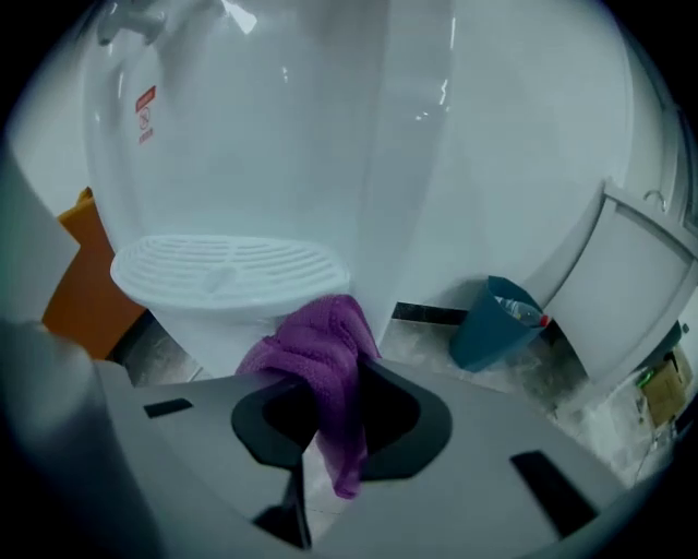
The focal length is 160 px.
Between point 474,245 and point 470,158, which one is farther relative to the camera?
point 474,245

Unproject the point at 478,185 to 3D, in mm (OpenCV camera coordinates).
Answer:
(317, -227, 318)

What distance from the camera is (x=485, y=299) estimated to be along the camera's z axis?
39.1 cm

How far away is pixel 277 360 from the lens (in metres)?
0.08

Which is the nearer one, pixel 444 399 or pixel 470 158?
pixel 444 399

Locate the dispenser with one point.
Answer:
[360, 142]

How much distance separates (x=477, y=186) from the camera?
32.0 cm

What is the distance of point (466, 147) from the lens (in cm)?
27.6

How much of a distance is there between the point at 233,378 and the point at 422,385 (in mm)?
88

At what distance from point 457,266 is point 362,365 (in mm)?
499

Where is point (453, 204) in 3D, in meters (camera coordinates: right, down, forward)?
(0.259, -0.181, 0.359)

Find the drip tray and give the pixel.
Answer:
[224,268]

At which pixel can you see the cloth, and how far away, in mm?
(316, 355), 84 mm

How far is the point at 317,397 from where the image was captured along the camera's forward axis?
2.99 inches

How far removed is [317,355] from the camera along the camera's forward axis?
0.274 ft

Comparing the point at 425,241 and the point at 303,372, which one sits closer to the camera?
the point at 303,372

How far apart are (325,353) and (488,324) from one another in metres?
0.50

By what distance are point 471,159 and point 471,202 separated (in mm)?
106

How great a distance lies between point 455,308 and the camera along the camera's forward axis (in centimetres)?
56.7

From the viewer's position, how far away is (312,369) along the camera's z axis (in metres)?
0.08
